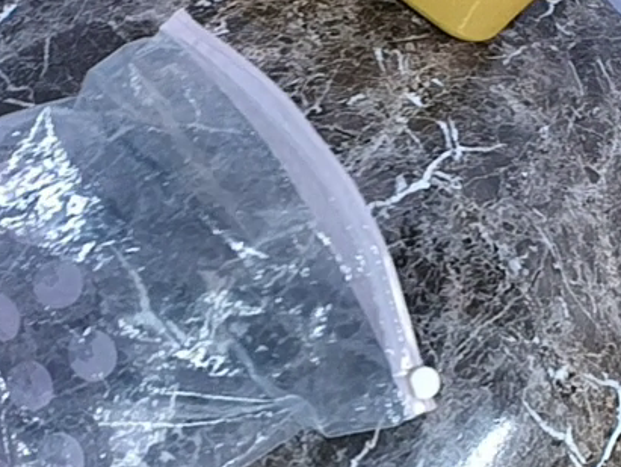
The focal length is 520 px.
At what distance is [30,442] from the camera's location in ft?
0.72

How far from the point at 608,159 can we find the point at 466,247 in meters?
0.20

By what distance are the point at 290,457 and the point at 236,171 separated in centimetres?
16.5

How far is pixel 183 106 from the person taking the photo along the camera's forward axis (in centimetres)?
31.3

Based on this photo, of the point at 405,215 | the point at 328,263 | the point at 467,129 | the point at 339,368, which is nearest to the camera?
the point at 339,368

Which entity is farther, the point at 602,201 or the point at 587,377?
the point at 602,201

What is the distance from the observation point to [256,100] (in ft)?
0.80

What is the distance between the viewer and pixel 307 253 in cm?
29.7

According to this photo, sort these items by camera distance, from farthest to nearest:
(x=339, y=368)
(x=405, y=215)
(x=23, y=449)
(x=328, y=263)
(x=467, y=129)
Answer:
(x=467, y=129)
(x=405, y=215)
(x=328, y=263)
(x=339, y=368)
(x=23, y=449)

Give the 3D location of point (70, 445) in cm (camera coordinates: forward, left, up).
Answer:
(22.4, 11.9, -10.5)

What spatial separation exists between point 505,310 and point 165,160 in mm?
232

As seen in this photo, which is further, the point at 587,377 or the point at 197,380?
the point at 587,377

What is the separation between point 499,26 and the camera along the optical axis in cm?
38.1

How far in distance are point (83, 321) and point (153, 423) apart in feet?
0.21

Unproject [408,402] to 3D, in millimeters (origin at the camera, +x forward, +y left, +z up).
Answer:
(237, -48, -80)

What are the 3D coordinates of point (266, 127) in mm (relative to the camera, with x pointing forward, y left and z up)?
(247, 21, 51)

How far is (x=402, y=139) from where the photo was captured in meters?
0.35

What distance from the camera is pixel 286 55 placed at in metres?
0.35

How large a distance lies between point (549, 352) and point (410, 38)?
257 mm

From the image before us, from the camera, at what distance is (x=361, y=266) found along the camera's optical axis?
0.765 feet

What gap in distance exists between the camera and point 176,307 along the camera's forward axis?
26.6 cm

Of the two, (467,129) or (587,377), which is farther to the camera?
(467,129)

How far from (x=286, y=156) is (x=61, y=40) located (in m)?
0.20
